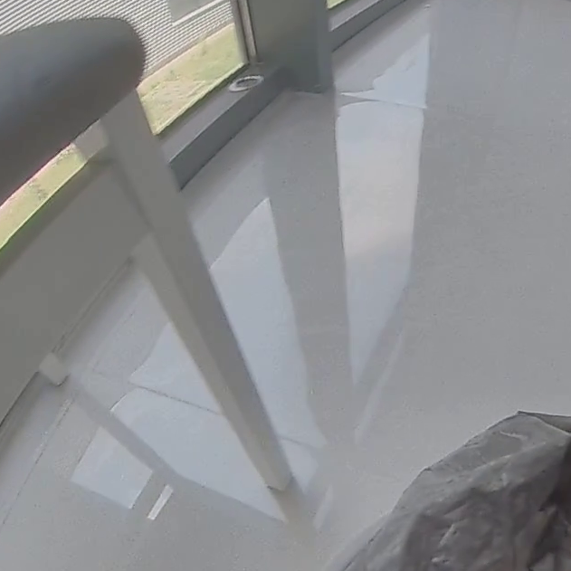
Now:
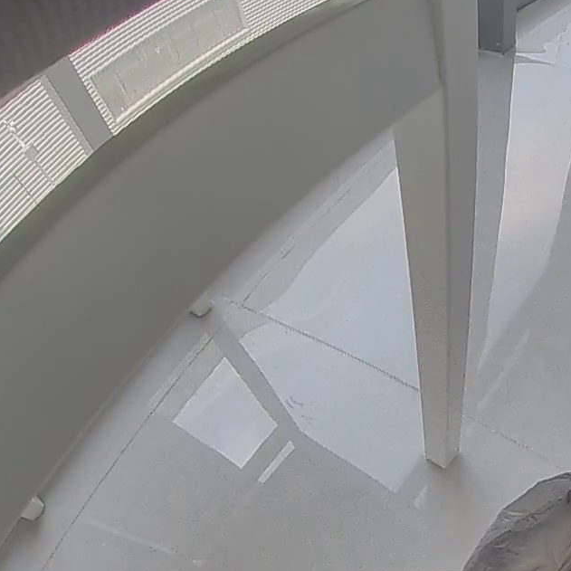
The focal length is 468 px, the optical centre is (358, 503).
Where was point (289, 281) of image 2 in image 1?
[145, 343]
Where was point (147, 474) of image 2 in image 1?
[37, 535]
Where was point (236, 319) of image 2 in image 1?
[94, 385]
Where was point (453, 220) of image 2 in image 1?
[214, 310]
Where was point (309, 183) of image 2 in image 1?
[71, 332]
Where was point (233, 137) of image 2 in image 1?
[8, 327]
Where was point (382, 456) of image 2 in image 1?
[237, 491]
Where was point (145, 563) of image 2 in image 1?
out of view
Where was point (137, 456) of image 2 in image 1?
[26, 520]
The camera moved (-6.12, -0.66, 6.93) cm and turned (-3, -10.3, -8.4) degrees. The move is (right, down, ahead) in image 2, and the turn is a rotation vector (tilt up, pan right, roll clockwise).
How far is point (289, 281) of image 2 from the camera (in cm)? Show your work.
In image 1: (145, 343)
Lens distortion: too large to triangulate
Depth ≈ 56.0 cm
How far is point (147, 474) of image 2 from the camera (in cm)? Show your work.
In image 1: (37, 535)
Lens distortion: too large to triangulate
Depth ≈ 50.8 cm
